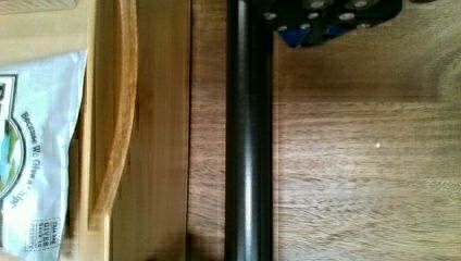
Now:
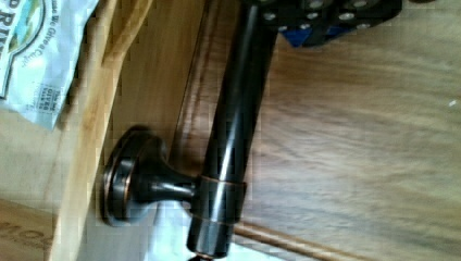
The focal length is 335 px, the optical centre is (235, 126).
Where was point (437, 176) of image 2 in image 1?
[378, 228]
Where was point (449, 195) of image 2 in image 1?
[396, 246]
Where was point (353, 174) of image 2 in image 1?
[292, 241]
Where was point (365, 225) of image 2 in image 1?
out of view
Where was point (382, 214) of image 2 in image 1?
out of view
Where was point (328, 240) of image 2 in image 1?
out of view
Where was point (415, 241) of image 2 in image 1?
out of view
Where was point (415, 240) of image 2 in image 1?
out of view
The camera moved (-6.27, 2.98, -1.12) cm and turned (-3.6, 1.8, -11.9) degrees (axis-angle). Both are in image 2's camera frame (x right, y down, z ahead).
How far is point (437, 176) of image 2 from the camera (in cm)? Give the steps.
In image 1: (378, 228)
Lens distortion: small
With the camera's turn undone = (378, 228) rotated by (3.6, -1.8, 11.9) degrees = (342, 230)
Shift in x = 342 − 437 = -95 px
Pixels from centre = 342 − 235 = 107 px
Depth = (focal length × move right − pixels from centre × move ahead) ÷ shift = (335 × (-6.27) − 107 × (-1.12)) ÷ (-95) = (-2100.45 − (-119.84)) ÷ (-95) = -1980.61 ÷ (-95) = 20.8 cm
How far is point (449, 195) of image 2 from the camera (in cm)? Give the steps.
In image 1: (396, 246)
Lens distortion: small
With the camera's turn undone = (396, 246) rotated by (3.6, -1.8, 11.9) degrees = (355, 250)
Shift in x = 355 − 449 = -94 px
Pixels from centre = 355 − 235 = 120 px
Depth = (focal length × move right − pixels from centre × move ahead) ÷ shift = (335 × (-6.27) − 120 × (-1.12)) ÷ (-94) = (-2100.45 − (-134.4)) ÷ (-94) = -1966.05 ÷ (-94) = 20.9 cm
